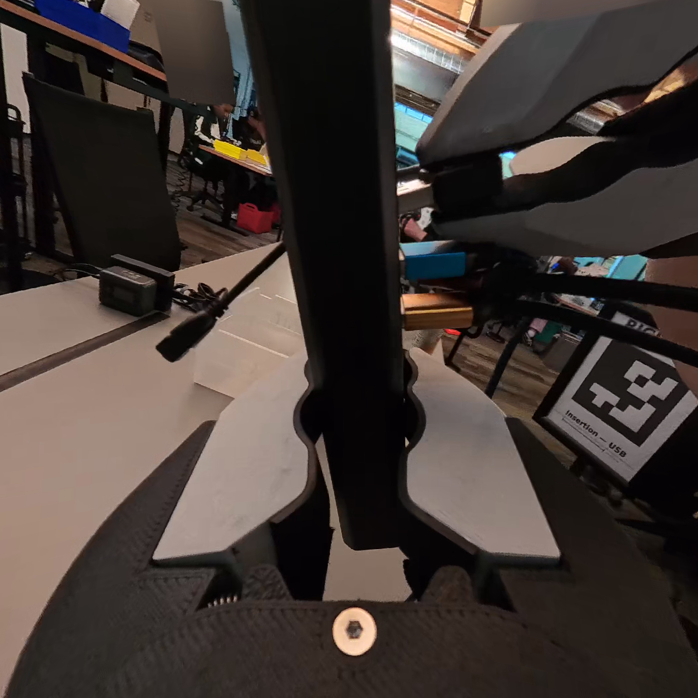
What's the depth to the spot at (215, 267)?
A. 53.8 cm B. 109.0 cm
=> B
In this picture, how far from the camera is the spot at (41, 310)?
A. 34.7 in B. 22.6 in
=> B
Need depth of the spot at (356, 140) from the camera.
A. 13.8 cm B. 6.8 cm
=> B
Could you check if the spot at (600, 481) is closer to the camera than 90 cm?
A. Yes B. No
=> B
